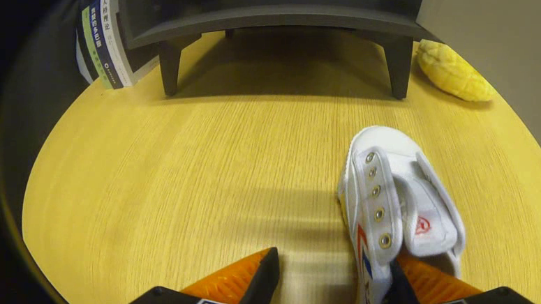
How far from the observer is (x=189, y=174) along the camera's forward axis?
23.3cm

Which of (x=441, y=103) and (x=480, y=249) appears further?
(x=441, y=103)

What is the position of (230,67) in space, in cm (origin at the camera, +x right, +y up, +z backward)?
(-7.6, 16.4, -36.7)

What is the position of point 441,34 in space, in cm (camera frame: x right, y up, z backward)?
(12.9, 11.8, -12.5)

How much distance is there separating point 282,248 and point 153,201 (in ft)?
0.483

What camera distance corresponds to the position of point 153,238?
192 millimetres

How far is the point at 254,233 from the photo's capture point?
0.589ft

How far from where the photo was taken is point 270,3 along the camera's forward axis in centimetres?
21.8

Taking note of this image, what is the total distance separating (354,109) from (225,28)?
0.185m

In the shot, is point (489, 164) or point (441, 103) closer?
point (489, 164)

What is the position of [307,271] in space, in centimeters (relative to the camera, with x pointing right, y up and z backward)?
(2.2, -10.3, -14.9)

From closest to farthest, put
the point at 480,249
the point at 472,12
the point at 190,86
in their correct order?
the point at 472,12
the point at 480,249
the point at 190,86

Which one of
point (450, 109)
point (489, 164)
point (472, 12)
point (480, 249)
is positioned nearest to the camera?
point (472, 12)

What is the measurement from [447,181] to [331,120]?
146mm

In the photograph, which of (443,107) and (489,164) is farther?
(443,107)

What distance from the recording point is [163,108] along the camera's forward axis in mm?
318

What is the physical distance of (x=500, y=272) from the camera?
9.3 cm

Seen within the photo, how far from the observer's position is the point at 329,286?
0.138 meters

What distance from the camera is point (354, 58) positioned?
341 mm

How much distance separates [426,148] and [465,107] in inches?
5.26

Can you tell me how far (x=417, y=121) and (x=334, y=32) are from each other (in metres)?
0.346

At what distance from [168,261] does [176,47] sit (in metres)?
0.291

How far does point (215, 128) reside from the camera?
271 mm
